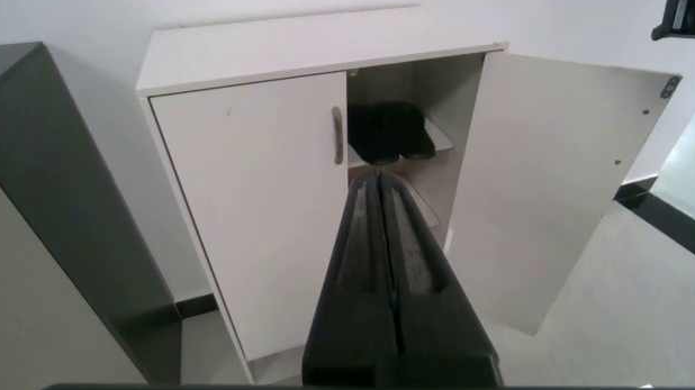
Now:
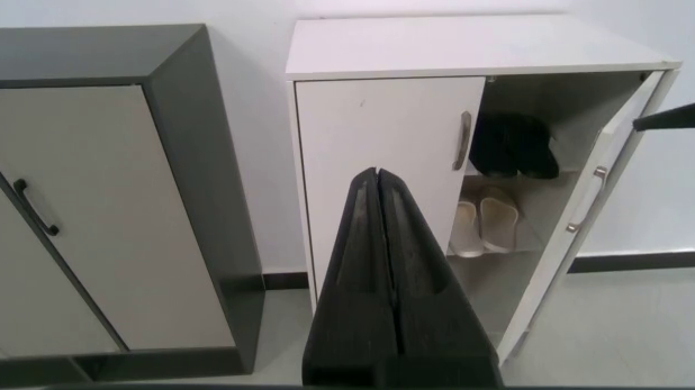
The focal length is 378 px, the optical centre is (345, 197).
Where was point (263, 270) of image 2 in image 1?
[175, 298]
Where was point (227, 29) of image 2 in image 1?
[74, 47]
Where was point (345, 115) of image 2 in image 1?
[213, 125]
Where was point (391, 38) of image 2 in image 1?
[254, 42]
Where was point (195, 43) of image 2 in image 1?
[29, 65]
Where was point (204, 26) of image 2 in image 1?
[41, 45]
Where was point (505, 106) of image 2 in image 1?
[381, 95]
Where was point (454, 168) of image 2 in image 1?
[336, 162]
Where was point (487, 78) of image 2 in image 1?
[348, 72]
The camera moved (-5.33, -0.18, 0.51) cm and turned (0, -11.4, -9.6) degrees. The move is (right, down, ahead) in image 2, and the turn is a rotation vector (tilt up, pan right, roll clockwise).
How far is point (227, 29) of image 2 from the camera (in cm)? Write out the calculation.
In image 1: (74, 47)
Lens distortion: small
Without the rotation = (74, 47) rotated by (0, 11.4, 9.6) degrees = (199, 30)
Disparity in x = 199 - 227 = -28 px
Pixels from centre = 199 - 345 = -146 px
Depth = (focal length * move right - pixels from centre * move ahead) / disparity = (378 * (-5.33) - (-146) * 0.51) / (-28) = (-2014.74 - (-74.46)) / (-28) = -1940.28 / (-28) = 69.3 cm
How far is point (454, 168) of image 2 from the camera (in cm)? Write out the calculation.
In image 1: (336, 162)
Lens distortion: small
Without the rotation = (336, 162) rotated by (0, 11.4, 9.6) degrees = (418, 167)
Disparity in x = 418 - 454 = -36 px
Pixels from centre = 418 - 345 = 73 px
Depth = (focal length * move right - pixels from centre * move ahead) / disparity = (378 * (-5.33) - 73 * 0.51) / (-36) = (-2014.74 - 37.23) / (-36) = -2051.97 / (-36) = 57.0 cm
